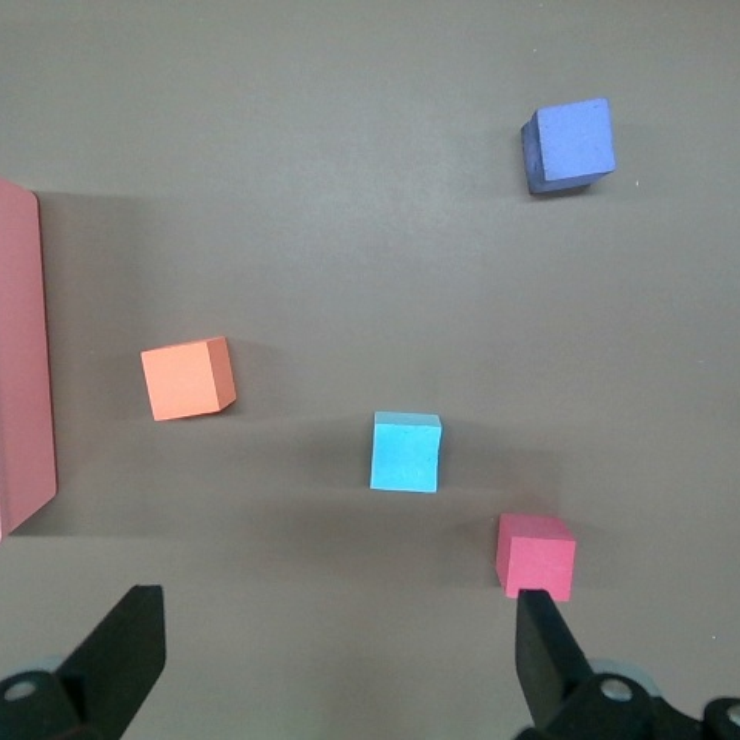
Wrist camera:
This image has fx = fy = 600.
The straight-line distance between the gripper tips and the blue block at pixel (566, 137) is 448 mm.
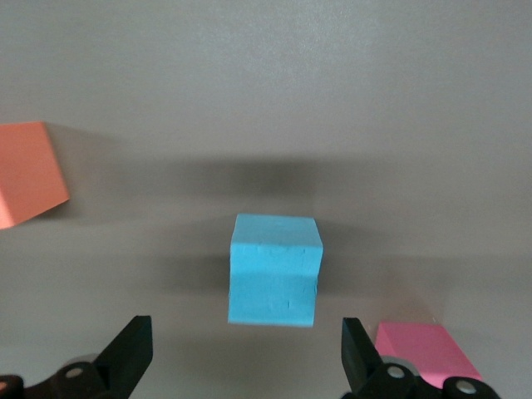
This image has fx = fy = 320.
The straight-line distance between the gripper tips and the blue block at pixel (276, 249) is 52 mm.
